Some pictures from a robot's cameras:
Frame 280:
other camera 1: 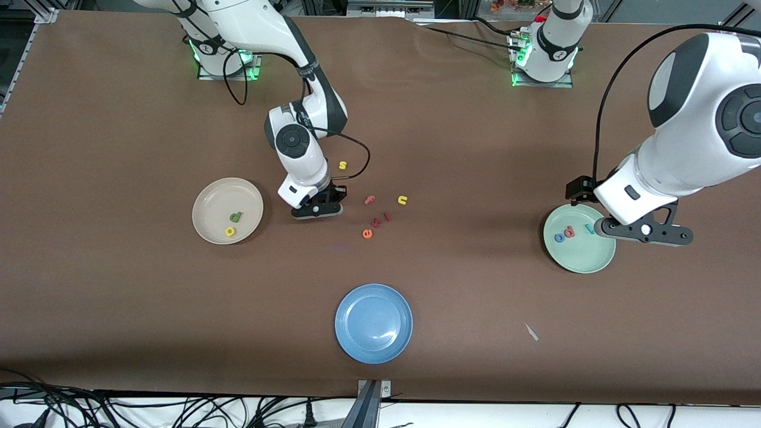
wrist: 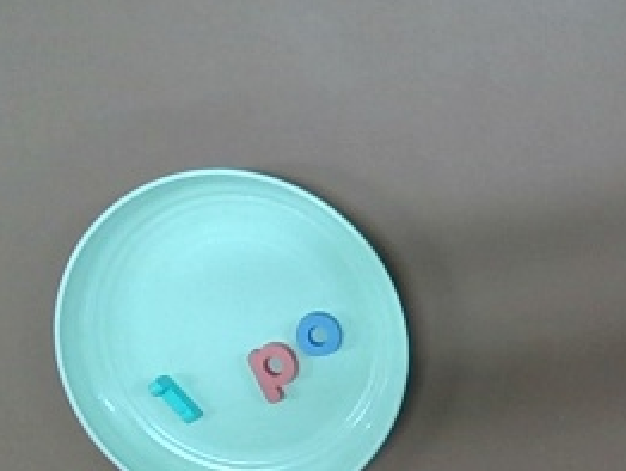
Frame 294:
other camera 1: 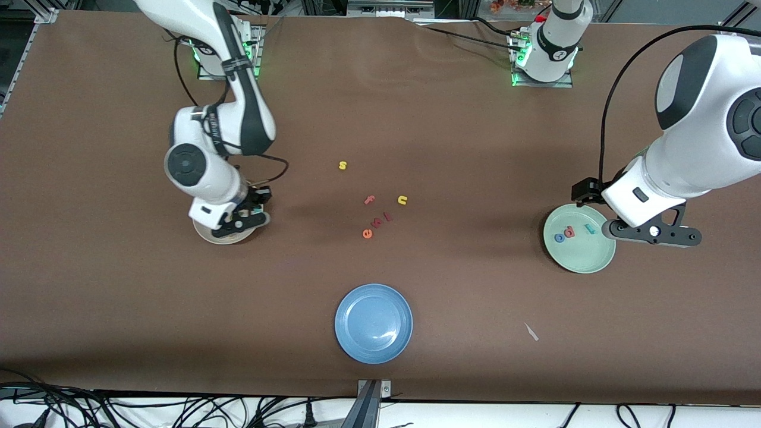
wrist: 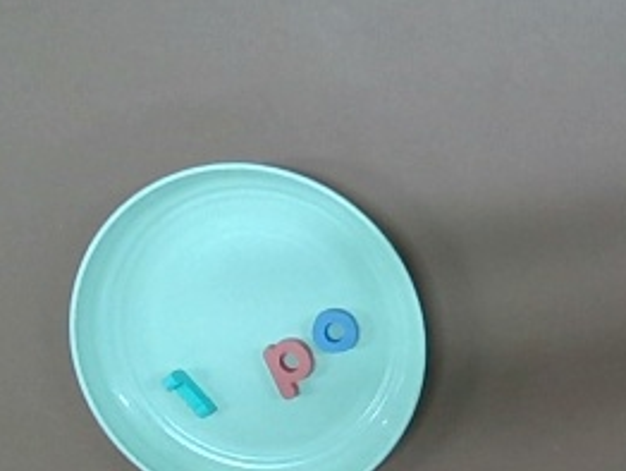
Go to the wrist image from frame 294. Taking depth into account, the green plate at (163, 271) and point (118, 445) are 10.3 cm apart.
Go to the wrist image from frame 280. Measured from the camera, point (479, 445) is 52.0 cm away.
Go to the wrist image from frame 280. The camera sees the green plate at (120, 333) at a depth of 54.6 cm.
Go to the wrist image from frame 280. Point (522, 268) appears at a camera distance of 49.8 cm.
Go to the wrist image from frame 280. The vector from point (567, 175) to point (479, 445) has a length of 16.2 cm.
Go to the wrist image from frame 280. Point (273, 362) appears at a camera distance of 52.8 cm.
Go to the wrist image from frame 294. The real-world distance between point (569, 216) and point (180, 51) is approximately 22.7 cm.
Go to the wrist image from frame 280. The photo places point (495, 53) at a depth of 48.2 cm.
